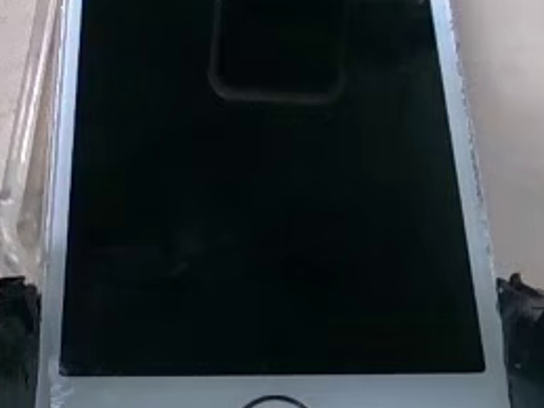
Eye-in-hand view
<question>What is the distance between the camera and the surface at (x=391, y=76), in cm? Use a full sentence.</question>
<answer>The estimated depth of the surface at (x=391, y=76) from the camera is 11 cm.</answer>
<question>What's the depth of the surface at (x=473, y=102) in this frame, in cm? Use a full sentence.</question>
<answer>The surface at (x=473, y=102) has a depth from the camera of 13 cm.</answer>
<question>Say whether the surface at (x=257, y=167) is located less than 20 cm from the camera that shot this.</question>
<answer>Yes.</answer>
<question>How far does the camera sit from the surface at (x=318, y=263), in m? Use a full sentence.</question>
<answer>The surface at (x=318, y=263) lies at roughly 0.10 m from the camera.</answer>
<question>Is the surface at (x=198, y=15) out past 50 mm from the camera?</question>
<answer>Yes.</answer>
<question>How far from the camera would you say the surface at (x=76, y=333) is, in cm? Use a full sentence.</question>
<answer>The surface at (x=76, y=333) lies at roughly 9 cm from the camera.</answer>
